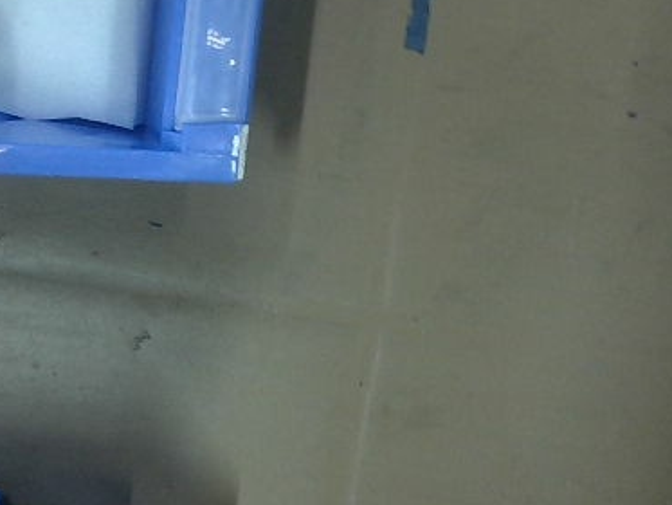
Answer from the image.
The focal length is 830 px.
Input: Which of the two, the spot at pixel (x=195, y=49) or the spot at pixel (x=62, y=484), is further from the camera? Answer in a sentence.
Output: In terms of distance to the camera, between the spot at pixel (x=195, y=49) and the spot at pixel (x=62, y=484) the larger belongs to the spot at pixel (x=62, y=484).
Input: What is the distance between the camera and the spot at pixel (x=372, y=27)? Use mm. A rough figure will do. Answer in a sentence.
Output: Relative to the camera, the spot at pixel (x=372, y=27) sits at a depth of 400 mm.
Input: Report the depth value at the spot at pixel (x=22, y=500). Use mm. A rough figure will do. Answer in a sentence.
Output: The spot at pixel (x=22, y=500) is at a depth of 448 mm.
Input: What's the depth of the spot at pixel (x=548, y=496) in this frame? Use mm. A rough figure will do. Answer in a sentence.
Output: From the viewpoint of this photo, the spot at pixel (x=548, y=496) is 445 mm away.
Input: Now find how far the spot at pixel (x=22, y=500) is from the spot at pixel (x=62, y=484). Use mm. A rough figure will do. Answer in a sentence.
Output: The actual distance between the spot at pixel (x=62, y=484) and the spot at pixel (x=22, y=500) is close to 24 mm.
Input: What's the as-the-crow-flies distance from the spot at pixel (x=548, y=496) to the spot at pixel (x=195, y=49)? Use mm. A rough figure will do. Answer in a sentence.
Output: Between the spot at pixel (x=548, y=496) and the spot at pixel (x=195, y=49), the distance is 291 mm.
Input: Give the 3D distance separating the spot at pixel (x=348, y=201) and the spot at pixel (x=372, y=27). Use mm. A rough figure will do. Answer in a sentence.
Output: Measured in 3D, the distance from the spot at pixel (x=348, y=201) to the spot at pixel (x=372, y=27) is 84 mm.
